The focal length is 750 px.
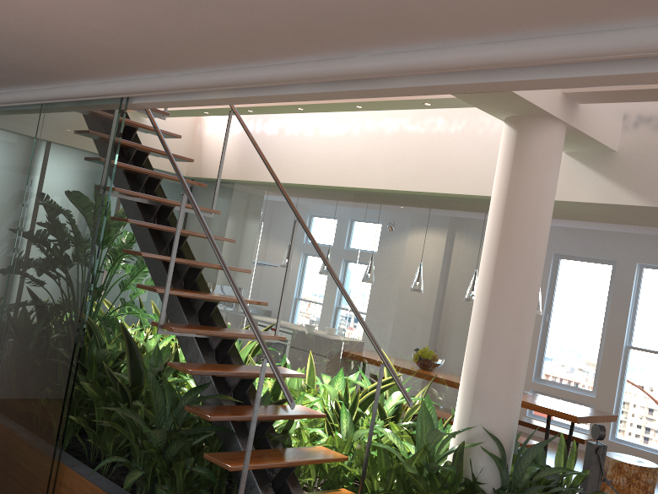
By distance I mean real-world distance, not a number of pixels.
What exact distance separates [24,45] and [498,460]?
3.00 meters

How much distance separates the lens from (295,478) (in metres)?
3.64

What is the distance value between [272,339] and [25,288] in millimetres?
1457

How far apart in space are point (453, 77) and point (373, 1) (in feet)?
1.70

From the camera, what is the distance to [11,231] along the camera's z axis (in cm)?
450

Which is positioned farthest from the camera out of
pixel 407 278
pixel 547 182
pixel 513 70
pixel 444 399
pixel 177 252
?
pixel 407 278

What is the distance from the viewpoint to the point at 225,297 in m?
4.12

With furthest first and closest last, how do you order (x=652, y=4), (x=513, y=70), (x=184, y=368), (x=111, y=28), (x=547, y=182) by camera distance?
(x=547, y=182) > (x=184, y=368) > (x=111, y=28) > (x=513, y=70) > (x=652, y=4)

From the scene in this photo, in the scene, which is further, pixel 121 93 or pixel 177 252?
pixel 177 252

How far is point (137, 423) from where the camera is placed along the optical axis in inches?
143

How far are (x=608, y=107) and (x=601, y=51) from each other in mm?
2475

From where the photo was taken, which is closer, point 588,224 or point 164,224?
point 164,224

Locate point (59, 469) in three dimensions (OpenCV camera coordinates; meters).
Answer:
(-1.39, 1.15, 3.85)

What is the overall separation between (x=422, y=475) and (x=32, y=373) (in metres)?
2.15

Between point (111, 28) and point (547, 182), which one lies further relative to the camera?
point (547, 182)

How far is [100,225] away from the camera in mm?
3860

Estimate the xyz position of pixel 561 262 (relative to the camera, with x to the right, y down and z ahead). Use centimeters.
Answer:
(301, 20, 973)

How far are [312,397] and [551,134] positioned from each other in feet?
7.66

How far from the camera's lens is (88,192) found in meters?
3.92

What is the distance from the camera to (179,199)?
746 centimetres

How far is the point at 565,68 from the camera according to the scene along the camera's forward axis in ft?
7.23

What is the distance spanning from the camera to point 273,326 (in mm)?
6420

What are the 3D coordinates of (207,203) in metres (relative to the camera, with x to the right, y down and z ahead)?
(-1.19, -0.42, 7.31)
